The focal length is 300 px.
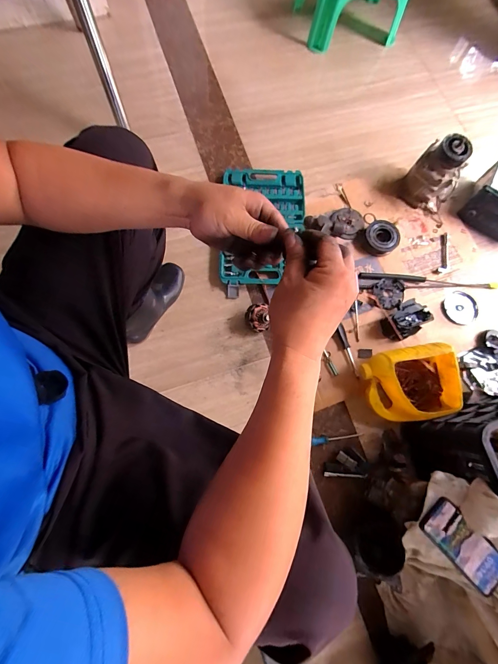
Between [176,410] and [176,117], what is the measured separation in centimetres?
95.5

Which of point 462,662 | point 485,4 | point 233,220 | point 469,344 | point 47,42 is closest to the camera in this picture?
point 233,220

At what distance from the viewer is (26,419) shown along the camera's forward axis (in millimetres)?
289

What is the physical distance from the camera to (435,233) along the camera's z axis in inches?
38.77

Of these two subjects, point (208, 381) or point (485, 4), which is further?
point (485, 4)

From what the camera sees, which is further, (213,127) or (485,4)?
(485,4)

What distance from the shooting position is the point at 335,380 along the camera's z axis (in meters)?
0.830

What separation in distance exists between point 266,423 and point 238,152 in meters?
1.006

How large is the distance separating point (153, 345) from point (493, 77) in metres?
1.758

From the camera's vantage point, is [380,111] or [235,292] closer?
[235,292]

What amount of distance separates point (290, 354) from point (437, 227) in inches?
39.38

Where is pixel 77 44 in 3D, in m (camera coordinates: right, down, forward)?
(-0.542, -0.905, 0.971)

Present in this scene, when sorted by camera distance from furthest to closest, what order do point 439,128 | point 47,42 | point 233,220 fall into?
point 439,128 > point 47,42 > point 233,220

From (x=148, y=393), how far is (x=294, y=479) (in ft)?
1.059

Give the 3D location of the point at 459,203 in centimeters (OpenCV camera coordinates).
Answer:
(71.5, -43.3, 103.5)

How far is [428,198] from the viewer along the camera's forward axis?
3.268ft

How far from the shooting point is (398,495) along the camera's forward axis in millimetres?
669

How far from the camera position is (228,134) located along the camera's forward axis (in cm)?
103.5

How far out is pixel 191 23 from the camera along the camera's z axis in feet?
3.566

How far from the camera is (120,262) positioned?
0.453 m

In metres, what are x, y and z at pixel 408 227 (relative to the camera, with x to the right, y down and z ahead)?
(0.513, -0.333, 0.978)

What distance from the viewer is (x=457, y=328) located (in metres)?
0.889

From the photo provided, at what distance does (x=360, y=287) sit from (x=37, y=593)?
0.906 meters
